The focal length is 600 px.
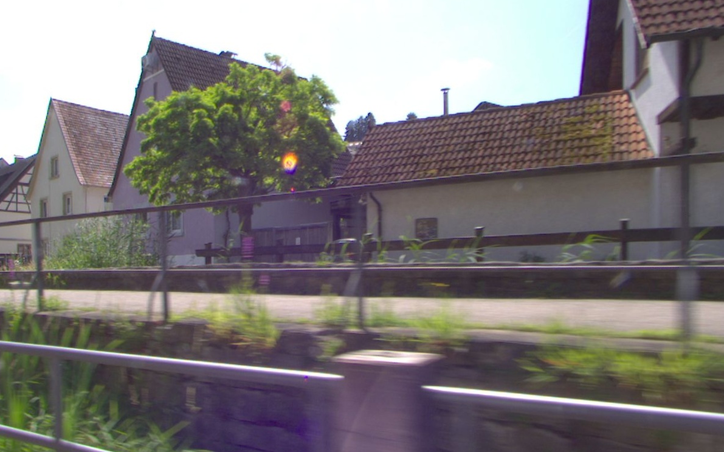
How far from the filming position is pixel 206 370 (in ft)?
15.0

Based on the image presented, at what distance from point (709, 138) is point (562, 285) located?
705 cm

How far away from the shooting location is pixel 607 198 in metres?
12.8

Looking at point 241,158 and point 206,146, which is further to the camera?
point 241,158

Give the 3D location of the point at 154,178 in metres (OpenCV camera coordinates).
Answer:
(-6.13, -1.35, 17.18)

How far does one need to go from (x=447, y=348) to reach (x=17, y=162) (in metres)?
63.1

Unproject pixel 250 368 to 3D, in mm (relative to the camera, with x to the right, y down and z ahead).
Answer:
(-842, 1032, 4381)

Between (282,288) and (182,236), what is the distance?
1741 centimetres

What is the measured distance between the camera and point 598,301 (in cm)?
596

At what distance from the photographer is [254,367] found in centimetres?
435

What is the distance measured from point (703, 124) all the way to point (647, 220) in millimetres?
1928

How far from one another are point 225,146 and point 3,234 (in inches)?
1757

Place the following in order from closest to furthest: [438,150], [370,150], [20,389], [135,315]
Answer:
1. [135,315]
2. [20,389]
3. [438,150]
4. [370,150]

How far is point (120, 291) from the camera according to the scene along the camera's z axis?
8.81 m

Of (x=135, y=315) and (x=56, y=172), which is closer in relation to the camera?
(x=135, y=315)

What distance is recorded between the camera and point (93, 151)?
39199 mm

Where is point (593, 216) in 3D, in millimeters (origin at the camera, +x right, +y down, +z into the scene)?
(4691, -154, 12925)

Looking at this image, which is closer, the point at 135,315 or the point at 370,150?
the point at 135,315

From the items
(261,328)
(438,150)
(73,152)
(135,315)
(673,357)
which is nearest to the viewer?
(673,357)

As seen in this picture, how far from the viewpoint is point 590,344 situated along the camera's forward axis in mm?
3298

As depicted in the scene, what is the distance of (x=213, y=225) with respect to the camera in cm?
2257

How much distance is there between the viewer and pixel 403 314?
4732 mm

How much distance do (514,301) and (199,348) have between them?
319 centimetres
